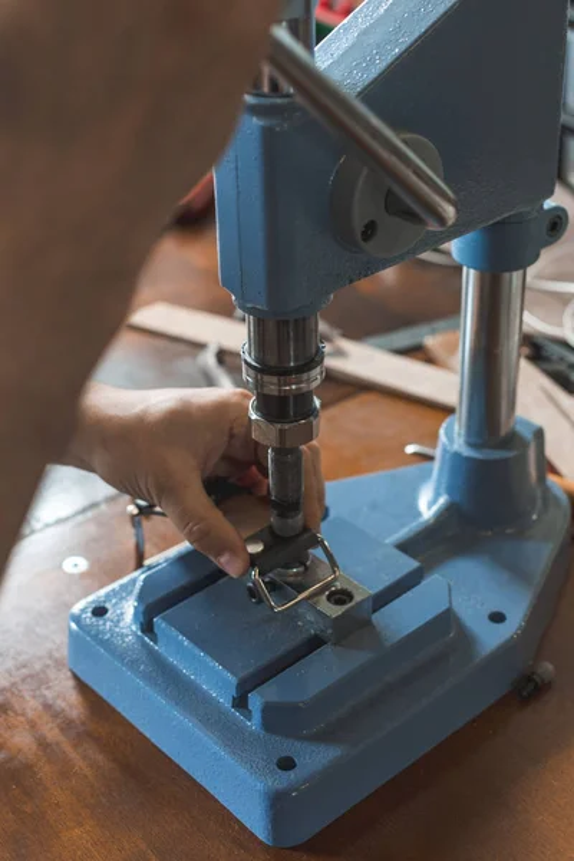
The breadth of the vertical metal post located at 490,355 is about 4 centimetres.
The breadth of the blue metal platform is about 17 centimetres.
